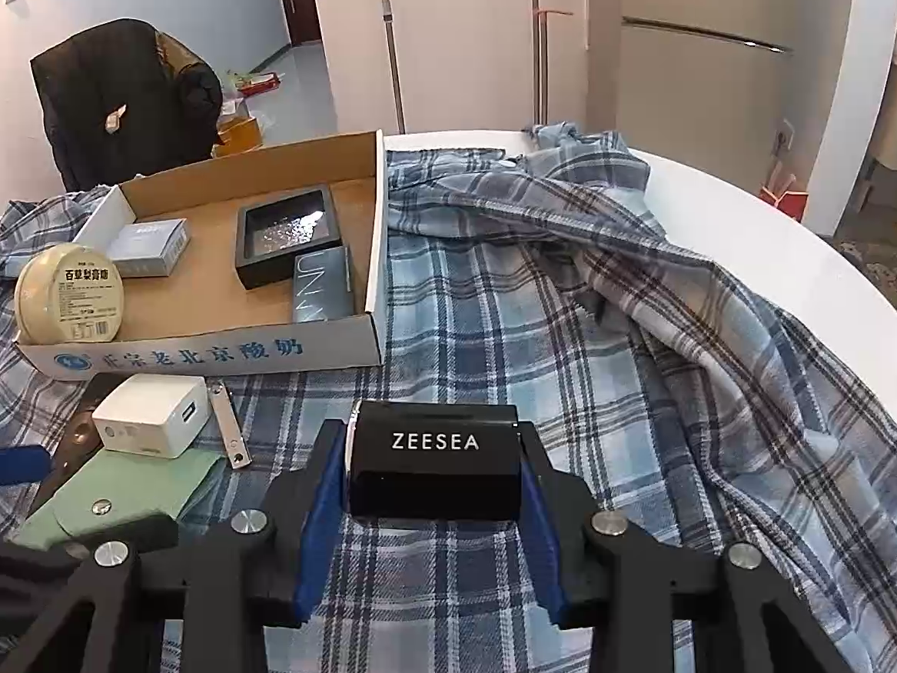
**If the camera pans steadily, which direction, right or left, keeps the white charger box at (153, 414) in view the longest?
[A] left
[B] right**
A

**If this image were displayed normally, would the white charger box at (153, 414) show up on the left or right half?
[A] left
[B] right**
A

